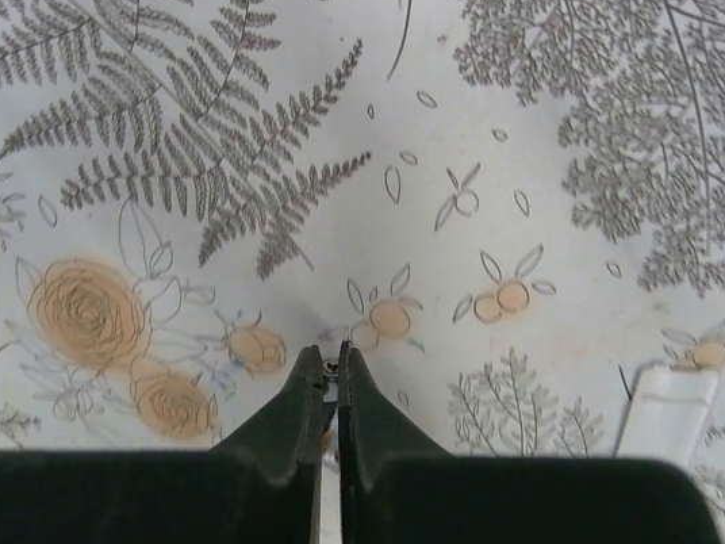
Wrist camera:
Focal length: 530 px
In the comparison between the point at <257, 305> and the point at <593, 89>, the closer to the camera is the point at <593, 89>.
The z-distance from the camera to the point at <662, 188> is one hundred forty-four millimetres.
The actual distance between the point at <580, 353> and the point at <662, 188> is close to fifty-two millimetres.
